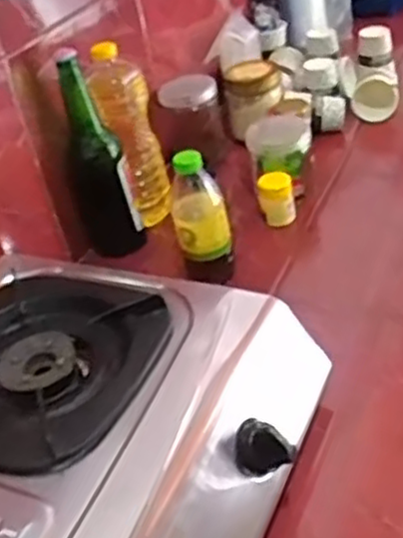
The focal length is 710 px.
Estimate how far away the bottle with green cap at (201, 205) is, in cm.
87.5
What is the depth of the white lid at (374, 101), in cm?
127.6
